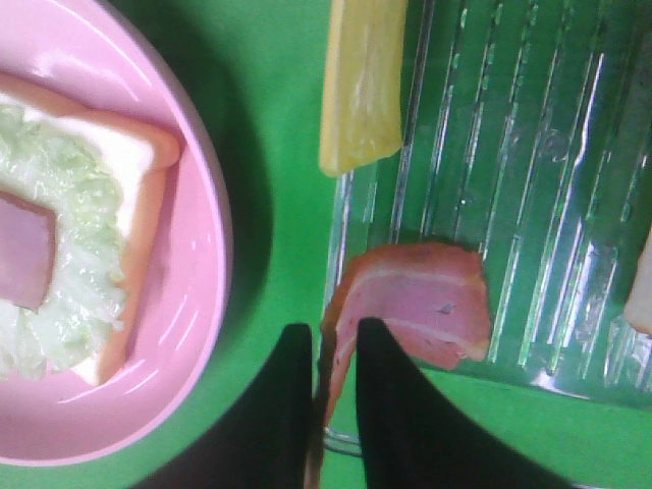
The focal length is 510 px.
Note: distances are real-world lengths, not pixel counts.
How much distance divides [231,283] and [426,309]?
8.0 centimetres

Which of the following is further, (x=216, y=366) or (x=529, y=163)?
(x=216, y=366)

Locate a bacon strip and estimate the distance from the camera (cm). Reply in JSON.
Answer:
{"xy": [418, 300], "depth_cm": 18.9}

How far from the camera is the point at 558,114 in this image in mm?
173

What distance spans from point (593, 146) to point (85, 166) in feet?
0.57

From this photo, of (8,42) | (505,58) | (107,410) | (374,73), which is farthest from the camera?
(107,410)

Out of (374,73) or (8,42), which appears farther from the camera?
(8,42)

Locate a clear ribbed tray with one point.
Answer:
(530, 153)

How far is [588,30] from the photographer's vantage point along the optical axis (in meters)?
0.17

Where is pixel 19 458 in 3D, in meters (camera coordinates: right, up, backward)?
(-0.129, -0.098, -0.216)

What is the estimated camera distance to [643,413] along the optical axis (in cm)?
19.6

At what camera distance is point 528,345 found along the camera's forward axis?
0.637ft

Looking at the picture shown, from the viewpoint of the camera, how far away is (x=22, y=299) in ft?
0.64

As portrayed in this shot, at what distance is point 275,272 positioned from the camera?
0.21 metres

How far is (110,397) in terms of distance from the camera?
22.2cm

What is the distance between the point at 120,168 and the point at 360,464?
0.16 m

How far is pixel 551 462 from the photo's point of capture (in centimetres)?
20.8

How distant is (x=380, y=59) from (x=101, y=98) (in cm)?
11.1

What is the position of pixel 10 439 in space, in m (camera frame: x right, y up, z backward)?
(-0.136, -0.092, -0.222)
